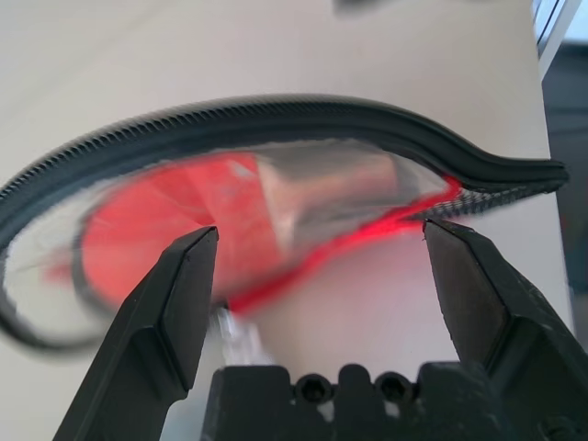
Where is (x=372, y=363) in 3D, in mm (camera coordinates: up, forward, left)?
(-87, 224, -49)

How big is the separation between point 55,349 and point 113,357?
0.225 meters

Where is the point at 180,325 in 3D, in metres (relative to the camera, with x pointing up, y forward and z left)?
(-0.026, 0.090, 0.028)

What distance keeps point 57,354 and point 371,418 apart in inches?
10.26

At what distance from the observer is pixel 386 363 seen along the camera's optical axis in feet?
0.733

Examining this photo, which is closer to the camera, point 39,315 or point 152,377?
point 152,377

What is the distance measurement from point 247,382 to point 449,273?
68 millimetres

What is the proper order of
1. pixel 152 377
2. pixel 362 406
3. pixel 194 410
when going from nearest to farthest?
pixel 362 406 < pixel 152 377 < pixel 194 410

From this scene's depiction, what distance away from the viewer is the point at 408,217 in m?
0.252

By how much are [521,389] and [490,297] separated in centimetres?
2.0

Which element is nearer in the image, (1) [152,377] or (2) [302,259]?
(1) [152,377]

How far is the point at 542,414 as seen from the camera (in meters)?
0.070

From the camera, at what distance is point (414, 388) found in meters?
0.062

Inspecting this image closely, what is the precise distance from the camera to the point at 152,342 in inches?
3.10

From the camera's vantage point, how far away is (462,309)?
9.4 cm

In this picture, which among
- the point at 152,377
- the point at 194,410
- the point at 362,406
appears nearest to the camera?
the point at 362,406

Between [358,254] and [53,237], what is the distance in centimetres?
24.5

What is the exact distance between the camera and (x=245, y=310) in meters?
0.248

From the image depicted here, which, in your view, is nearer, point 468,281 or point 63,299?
point 468,281

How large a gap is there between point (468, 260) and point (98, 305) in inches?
10.21

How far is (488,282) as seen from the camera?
84 mm

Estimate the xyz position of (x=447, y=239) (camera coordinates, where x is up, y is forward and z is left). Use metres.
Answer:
(-0.005, 0.107, -0.046)

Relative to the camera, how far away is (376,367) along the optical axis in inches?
8.74
